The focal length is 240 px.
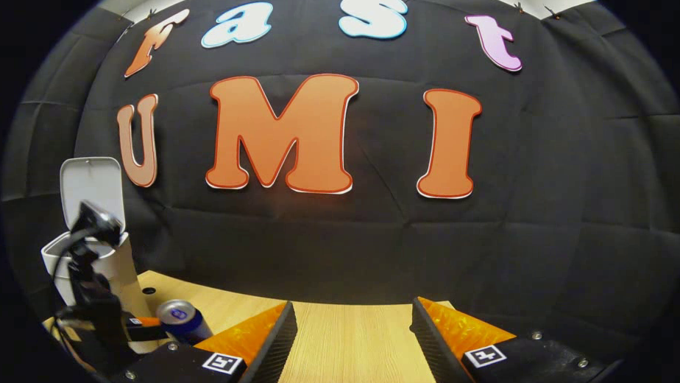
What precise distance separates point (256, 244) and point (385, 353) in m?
0.431

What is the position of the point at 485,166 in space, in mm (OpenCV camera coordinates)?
(366, -74, 511)

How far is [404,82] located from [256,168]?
41.3 cm

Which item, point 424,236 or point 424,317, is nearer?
point 424,317

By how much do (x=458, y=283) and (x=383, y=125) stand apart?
534mm

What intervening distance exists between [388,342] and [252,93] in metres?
0.736

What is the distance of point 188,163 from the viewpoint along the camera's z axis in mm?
515

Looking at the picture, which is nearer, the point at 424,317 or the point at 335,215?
the point at 424,317

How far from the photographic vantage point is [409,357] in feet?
1.224

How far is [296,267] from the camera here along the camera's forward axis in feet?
1.868

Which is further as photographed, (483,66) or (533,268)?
(533,268)

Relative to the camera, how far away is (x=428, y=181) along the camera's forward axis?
51.4 cm

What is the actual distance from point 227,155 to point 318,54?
13.91 inches

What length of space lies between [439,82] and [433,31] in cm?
20.7

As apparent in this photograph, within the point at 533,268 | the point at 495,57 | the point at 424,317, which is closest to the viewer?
the point at 424,317

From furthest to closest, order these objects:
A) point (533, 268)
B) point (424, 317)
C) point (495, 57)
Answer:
point (533, 268)
point (495, 57)
point (424, 317)

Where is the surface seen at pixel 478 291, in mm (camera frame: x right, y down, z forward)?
(429, 347, 575)

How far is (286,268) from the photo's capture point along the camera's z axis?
57.1 centimetres

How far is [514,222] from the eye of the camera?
53.1 centimetres

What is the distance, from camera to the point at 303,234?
543mm

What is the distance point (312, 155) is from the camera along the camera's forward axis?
0.499 m

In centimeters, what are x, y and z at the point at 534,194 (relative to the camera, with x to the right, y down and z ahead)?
(57.0, 0.5, 51.7)

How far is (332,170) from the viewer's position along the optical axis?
1.658 feet
